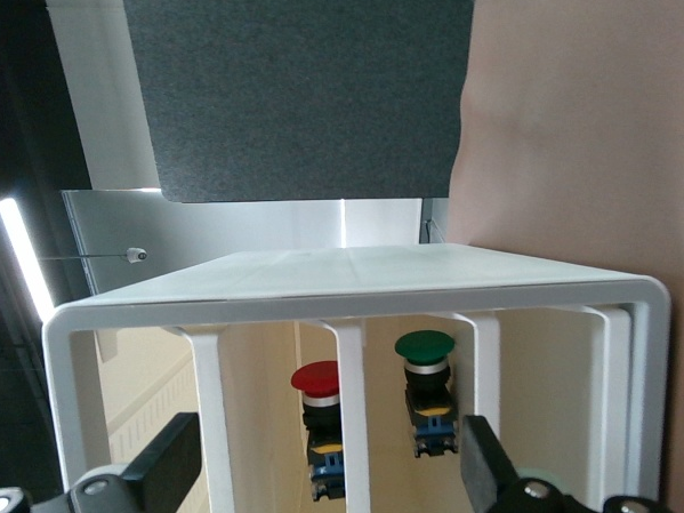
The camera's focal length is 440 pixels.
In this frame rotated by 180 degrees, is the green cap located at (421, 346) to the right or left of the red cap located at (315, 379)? left
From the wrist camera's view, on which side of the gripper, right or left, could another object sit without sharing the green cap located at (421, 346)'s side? left
